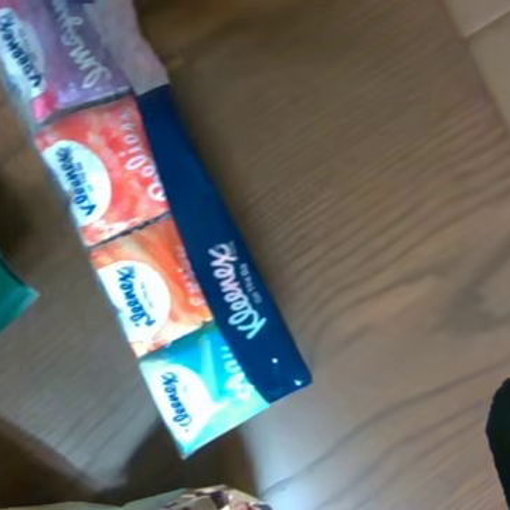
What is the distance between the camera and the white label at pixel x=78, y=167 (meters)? Around 0.189 m.
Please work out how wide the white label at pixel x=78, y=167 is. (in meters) I'd put it at 0.019 m.
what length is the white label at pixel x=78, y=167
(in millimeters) Around 34 mm long.
